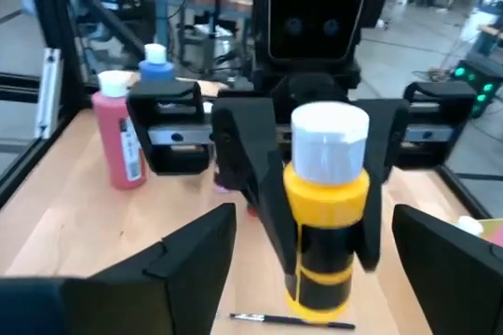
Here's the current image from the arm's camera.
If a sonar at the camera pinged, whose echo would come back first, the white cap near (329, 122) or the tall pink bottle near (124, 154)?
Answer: The white cap
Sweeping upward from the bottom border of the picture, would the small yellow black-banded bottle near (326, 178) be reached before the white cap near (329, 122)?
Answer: Yes
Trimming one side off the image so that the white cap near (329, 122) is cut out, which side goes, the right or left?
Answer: Right
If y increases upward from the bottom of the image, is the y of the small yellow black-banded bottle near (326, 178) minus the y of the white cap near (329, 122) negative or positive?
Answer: Negative
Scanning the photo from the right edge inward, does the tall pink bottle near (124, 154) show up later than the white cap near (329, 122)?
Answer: Yes
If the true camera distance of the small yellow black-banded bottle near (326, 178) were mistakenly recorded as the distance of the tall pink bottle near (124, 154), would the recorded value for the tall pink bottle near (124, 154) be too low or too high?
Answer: Too low
